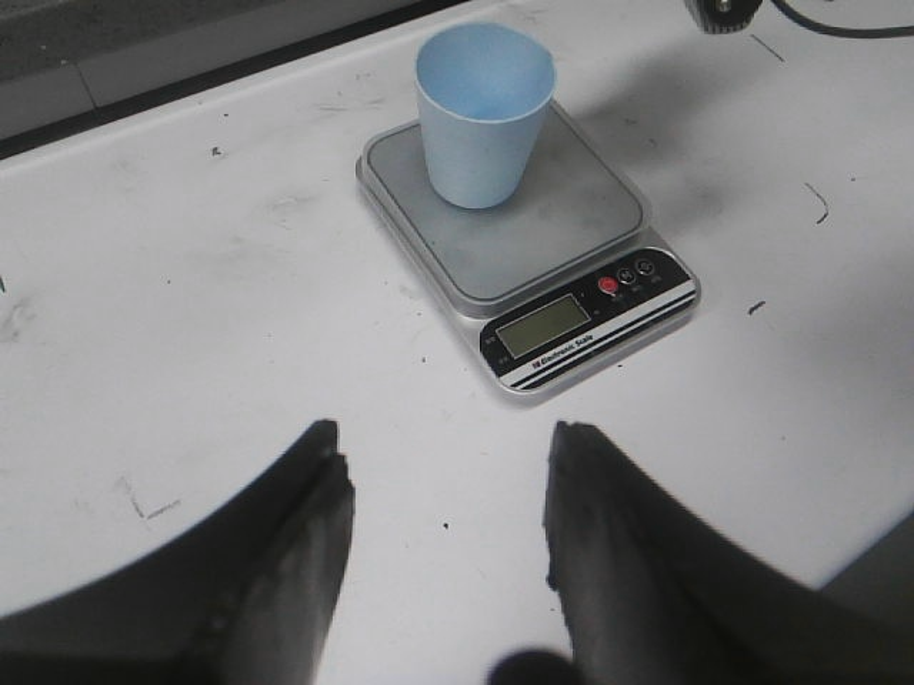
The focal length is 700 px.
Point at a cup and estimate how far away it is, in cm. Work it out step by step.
Position in the image: (483, 74)
Edge pixels: (419, 115), (544, 115)
Size in the image = 544 − 419 = 125 px
Physical size ≈ 6.6 cm
Distance from the camera = focal length × physical size / size in the image = 700 × 6.6 / 125 = 37.0 cm
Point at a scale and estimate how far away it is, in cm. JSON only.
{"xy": [557, 281], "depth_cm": 41.5}
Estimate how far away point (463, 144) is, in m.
0.365
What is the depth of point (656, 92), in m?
0.546
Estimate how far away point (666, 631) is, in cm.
7.6
